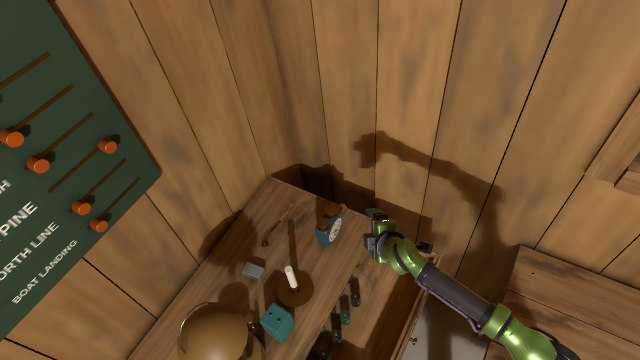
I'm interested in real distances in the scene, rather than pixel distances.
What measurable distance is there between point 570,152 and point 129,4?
1.090m

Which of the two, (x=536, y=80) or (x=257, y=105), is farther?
(x=257, y=105)

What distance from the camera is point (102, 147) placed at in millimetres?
836

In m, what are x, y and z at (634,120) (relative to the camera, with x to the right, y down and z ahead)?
(0.685, -0.130, 0.880)

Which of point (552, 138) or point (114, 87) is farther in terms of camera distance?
point (552, 138)

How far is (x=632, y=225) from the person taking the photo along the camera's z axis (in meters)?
1.107

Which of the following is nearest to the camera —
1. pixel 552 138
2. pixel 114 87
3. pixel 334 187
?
pixel 114 87

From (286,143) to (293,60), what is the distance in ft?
1.261

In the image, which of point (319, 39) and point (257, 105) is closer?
point (319, 39)

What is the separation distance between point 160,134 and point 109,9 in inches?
12.32

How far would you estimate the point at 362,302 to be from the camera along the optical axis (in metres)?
1.395

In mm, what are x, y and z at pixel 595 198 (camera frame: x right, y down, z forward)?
(753, 51, 1104)

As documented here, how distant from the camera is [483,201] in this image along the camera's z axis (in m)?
1.345

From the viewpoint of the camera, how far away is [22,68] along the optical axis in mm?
670

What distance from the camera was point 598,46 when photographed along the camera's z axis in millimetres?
823

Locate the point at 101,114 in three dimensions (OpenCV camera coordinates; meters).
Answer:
(-0.447, -0.134, 0.827)

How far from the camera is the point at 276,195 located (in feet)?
4.894

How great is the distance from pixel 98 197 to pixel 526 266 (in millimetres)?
1279

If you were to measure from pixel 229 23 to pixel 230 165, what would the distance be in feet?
1.453

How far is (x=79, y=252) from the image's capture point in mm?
897

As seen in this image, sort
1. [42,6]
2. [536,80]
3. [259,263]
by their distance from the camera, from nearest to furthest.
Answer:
1. [42,6]
2. [536,80]
3. [259,263]

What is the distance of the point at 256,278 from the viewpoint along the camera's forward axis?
4.170 feet

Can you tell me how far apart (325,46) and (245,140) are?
0.402 meters
